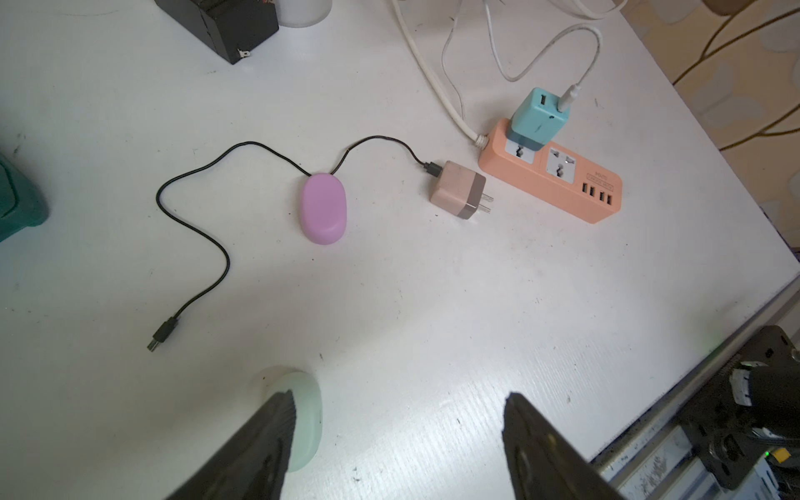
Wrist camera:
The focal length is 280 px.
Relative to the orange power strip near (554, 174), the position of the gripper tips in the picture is lower.
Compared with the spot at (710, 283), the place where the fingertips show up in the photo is lower.
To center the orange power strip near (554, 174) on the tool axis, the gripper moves 17 centimeters to the right and 2 centimeters up.
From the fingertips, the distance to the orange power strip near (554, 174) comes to 29 centimeters.
